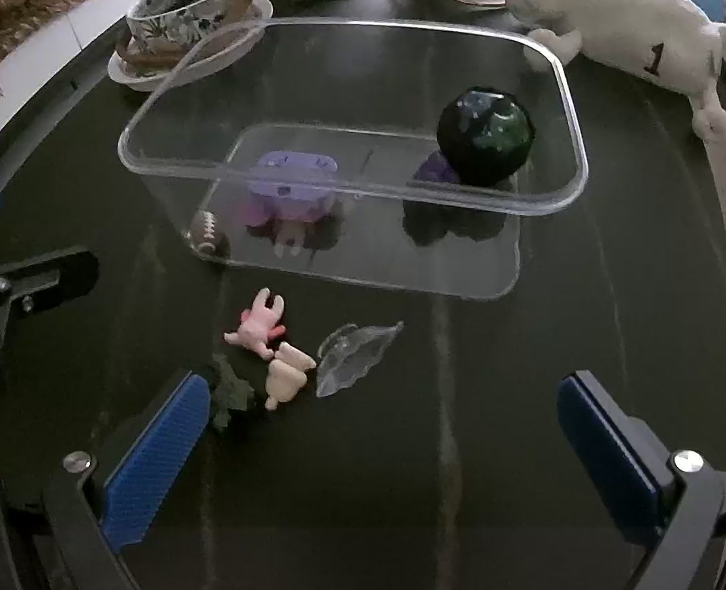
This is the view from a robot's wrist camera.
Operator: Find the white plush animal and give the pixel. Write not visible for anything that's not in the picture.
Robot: (x=620, y=11)
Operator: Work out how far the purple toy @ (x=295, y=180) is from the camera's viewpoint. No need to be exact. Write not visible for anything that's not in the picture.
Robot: 16 cm
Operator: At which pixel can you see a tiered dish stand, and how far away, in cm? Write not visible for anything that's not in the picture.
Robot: not visible
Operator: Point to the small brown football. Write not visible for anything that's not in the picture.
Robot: (x=208, y=234)
